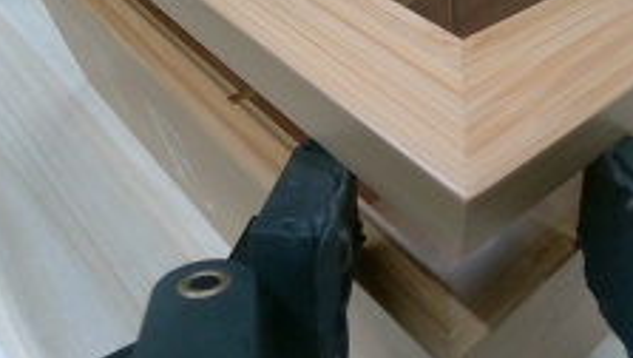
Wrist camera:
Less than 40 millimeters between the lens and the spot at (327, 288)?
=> nope
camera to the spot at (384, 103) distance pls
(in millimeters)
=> 78 millimeters
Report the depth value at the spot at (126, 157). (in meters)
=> 0.253 meters
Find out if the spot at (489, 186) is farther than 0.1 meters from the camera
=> nope
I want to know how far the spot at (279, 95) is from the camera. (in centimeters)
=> 9.5 centimeters
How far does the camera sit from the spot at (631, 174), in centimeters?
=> 7.5 centimeters
